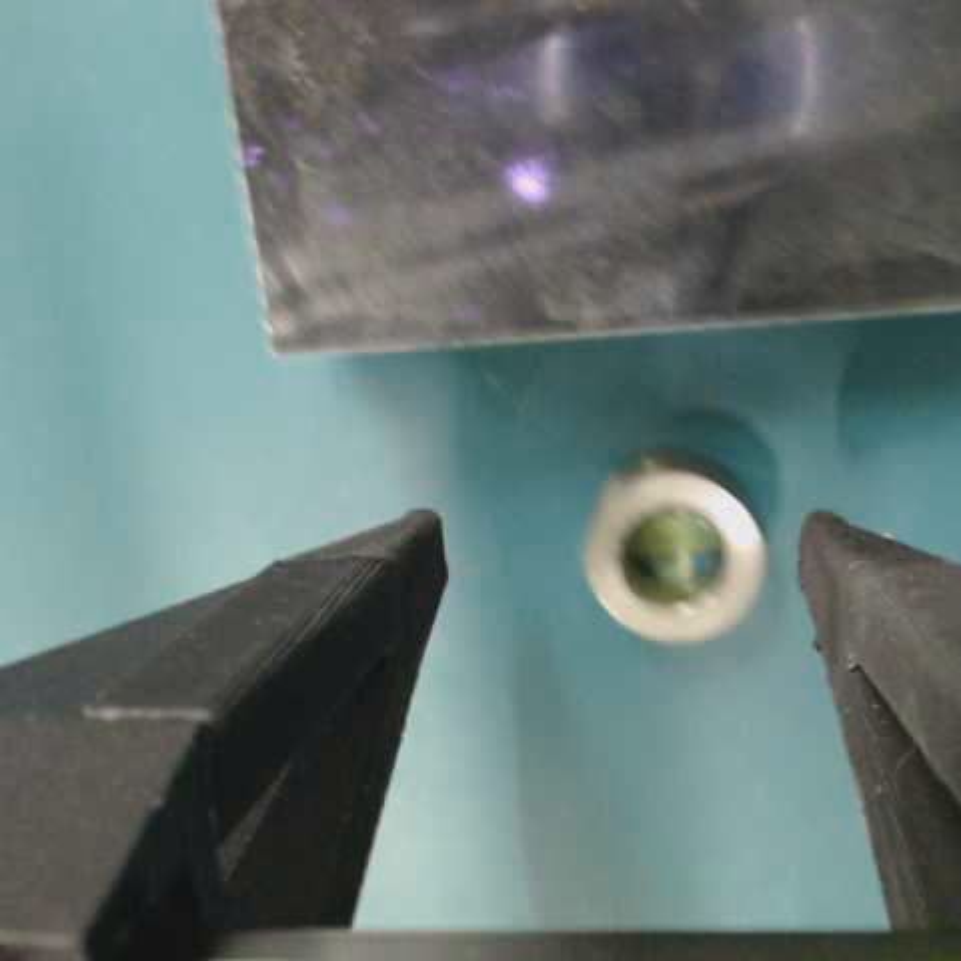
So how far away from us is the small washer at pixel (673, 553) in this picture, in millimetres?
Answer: about 191 mm
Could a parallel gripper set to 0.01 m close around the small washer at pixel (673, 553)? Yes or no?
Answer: no
